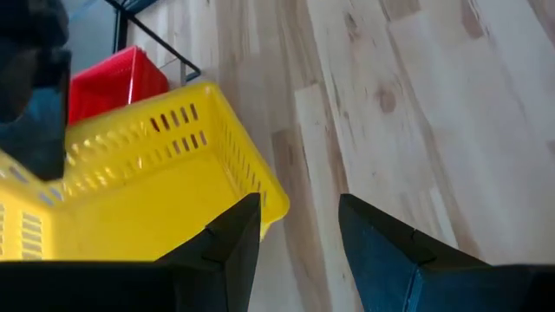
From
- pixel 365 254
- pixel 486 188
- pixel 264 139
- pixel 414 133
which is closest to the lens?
pixel 365 254

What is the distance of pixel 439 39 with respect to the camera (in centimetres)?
31.3

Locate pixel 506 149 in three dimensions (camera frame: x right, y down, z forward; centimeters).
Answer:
(21.2, -0.9, 26.0)

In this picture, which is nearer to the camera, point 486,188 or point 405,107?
point 486,188

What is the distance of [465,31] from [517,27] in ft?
0.144

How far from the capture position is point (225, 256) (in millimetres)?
60

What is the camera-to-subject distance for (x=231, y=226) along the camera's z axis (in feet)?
0.247

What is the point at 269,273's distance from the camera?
0.332 metres

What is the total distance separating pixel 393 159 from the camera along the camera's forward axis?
303mm

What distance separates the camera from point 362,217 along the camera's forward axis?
0.272 feet

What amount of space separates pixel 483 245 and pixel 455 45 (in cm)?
20.9

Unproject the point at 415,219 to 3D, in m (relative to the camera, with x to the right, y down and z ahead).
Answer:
(0.136, 0.061, 0.279)

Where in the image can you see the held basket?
(130, 191)

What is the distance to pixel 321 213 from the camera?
32.3 cm

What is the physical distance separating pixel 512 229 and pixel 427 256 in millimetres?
254

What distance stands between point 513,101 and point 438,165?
91 mm

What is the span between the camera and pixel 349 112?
34.0 cm

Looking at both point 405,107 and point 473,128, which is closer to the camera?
point 473,128
